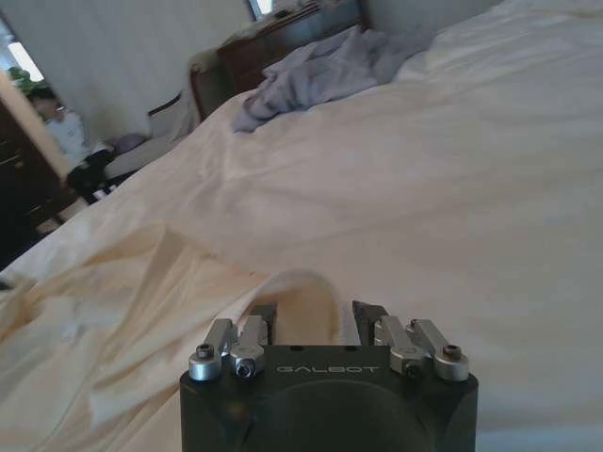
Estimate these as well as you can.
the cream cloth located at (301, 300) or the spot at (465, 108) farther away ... the spot at (465, 108)
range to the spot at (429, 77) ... 0.71 meters
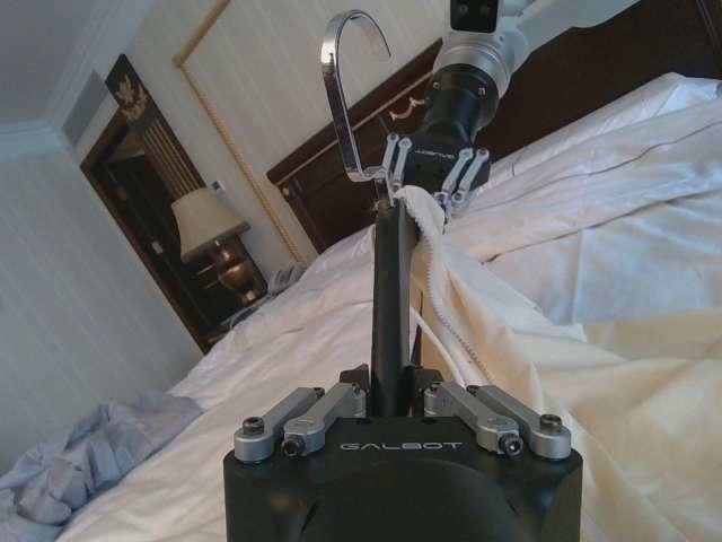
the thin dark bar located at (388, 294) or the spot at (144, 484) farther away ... the spot at (144, 484)
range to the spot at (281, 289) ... 2.40 meters
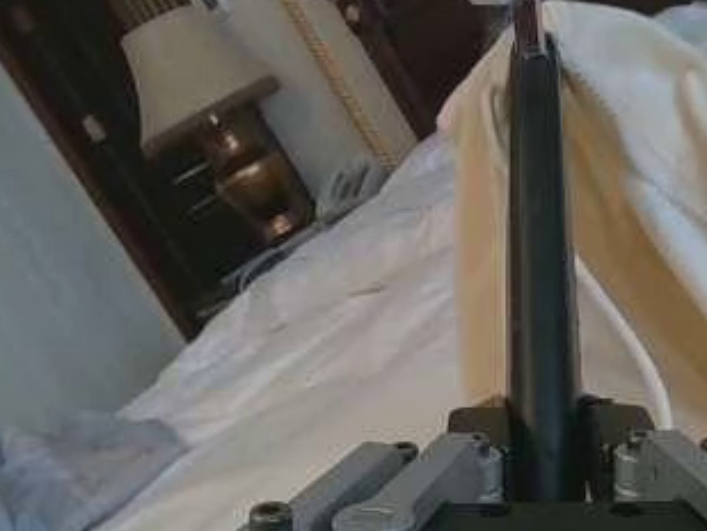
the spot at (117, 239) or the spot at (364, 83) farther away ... the spot at (117, 239)
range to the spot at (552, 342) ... 0.22 meters
